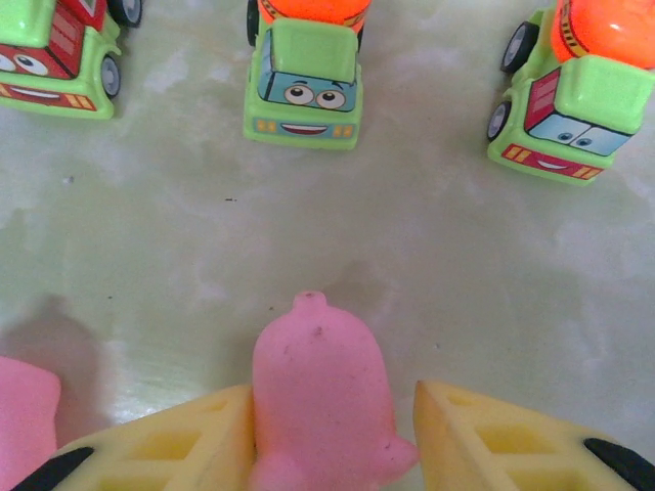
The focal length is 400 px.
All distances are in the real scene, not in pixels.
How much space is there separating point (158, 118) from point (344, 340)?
8.0 cm

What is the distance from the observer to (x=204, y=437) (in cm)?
6.7

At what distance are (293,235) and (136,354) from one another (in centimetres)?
5.0

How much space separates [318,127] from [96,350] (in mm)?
79

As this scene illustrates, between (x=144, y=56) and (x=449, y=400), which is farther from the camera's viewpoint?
(x=144, y=56)

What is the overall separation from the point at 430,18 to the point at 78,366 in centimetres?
13.7

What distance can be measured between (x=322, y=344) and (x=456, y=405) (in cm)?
2.8

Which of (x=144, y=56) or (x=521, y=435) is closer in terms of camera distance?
(x=521, y=435)

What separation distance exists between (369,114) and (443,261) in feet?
0.151

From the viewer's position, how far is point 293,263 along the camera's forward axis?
0.106 metres

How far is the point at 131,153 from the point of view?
0.107 m

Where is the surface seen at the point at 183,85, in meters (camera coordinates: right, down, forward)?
(-0.041, -0.045, 0.111)

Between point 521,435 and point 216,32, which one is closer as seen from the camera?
point 521,435

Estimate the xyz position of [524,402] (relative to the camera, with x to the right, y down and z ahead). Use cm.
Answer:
(5.1, 4.1, 10.4)

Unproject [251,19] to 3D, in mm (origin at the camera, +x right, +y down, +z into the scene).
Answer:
(-20, -58, 102)

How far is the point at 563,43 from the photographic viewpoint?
3.57 inches

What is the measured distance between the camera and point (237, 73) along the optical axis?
11.2 cm

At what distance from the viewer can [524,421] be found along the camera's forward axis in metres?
0.069

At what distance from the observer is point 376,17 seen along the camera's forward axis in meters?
0.117

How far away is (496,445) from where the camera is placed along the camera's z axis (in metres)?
0.068

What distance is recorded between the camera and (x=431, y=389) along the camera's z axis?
84mm
